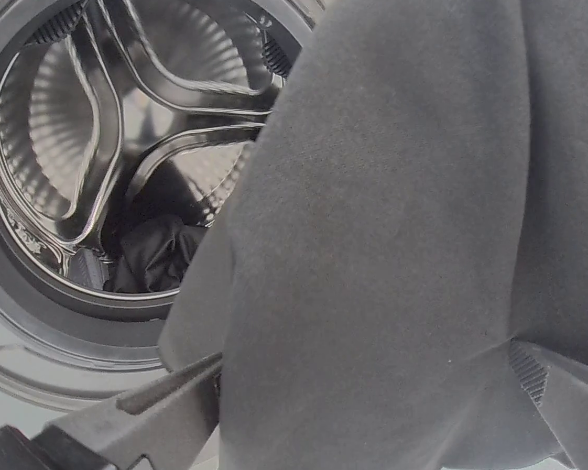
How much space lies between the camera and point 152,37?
0.34m

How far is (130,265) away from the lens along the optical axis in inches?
14.03

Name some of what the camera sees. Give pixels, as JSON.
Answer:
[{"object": "hanging garment", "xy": [460, 177]}]

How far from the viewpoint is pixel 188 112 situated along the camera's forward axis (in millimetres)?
415

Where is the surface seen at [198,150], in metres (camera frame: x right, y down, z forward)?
(-0.169, -0.142, 0.466)

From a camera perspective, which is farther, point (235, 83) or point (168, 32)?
point (235, 83)

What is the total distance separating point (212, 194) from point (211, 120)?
5.51 inches

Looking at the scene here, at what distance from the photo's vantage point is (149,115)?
1.260 feet

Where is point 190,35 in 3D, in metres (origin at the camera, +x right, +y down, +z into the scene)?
(-0.180, -0.299, 0.365)

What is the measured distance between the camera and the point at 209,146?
1.559 ft

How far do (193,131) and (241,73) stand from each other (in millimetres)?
132

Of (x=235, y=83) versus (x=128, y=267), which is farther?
(x=235, y=83)

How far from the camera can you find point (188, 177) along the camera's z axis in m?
0.48

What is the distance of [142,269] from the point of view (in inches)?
13.69

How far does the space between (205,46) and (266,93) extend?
142 millimetres

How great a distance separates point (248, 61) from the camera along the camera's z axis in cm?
43.8

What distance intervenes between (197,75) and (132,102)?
0.11 m
